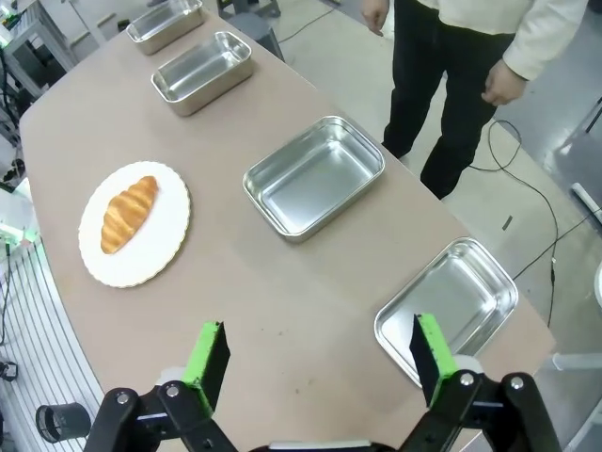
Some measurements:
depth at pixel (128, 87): 65 centimetres.
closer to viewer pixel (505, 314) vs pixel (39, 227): Pixel (505, 314).
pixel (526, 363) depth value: 40 centimetres.
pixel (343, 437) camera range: 39 centimetres.
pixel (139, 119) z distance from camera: 61 centimetres.
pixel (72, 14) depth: 217 centimetres.
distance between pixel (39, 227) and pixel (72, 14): 303 centimetres.
